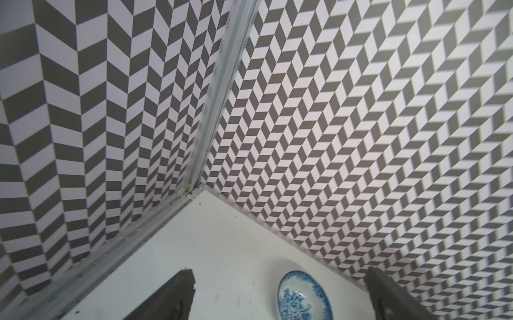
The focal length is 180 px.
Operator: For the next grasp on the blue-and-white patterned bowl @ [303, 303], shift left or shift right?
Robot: Right!
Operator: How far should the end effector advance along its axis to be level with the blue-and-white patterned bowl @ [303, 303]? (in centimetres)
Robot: 15.3 centimetres in the pointing direction.
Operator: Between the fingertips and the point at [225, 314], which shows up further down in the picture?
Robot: In the picture, the point at [225, 314] appears further down.
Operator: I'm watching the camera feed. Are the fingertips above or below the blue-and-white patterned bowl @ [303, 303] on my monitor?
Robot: The fingertips appear above the blue-and-white patterned bowl @ [303, 303] in the picture.
